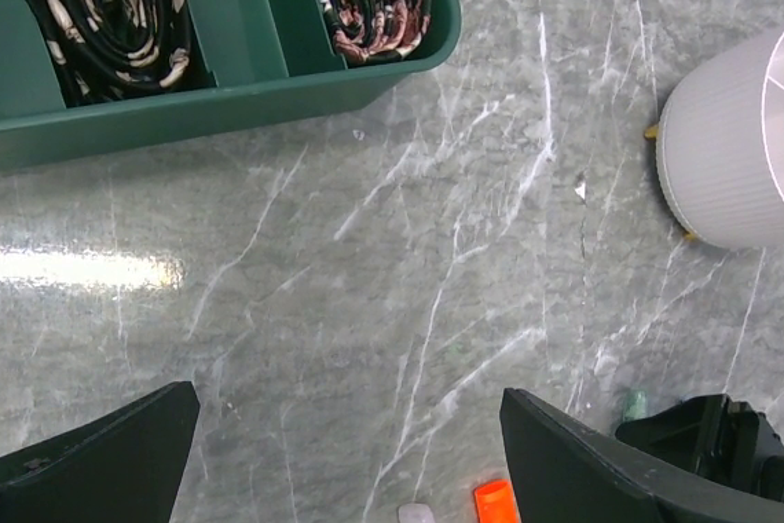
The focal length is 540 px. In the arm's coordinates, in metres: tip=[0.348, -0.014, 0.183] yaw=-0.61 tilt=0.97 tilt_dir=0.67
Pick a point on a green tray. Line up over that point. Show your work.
Green tray: pixel (270, 69)
Where the gripper would land: (243, 370)
Offset right in the image ≈ 0.010 m
Offset up in the image ≈ 0.172 m
Image right, in the arm's axes = (cos(yaw), sin(yaw)) = (cos(-0.61), sin(-0.61)) = (0.820, -0.573)
Image up, in the arm's axes = (-sin(yaw), cos(yaw)) = (0.573, 0.820)
Move = offset right · image right + offset up · image up = 0.010 · (0.820, -0.573) + 0.172 · (0.573, 0.820) = (0.107, 0.135) m
Target = tip + move = (0.348, -0.014) + (0.107, 0.135) = (0.455, 0.121) m
Length of the move = √(0.107² + 0.135²) = 0.172 m
Lined up to begin with (within 0.02 m)? 0.172 ≥ 0.02, so no
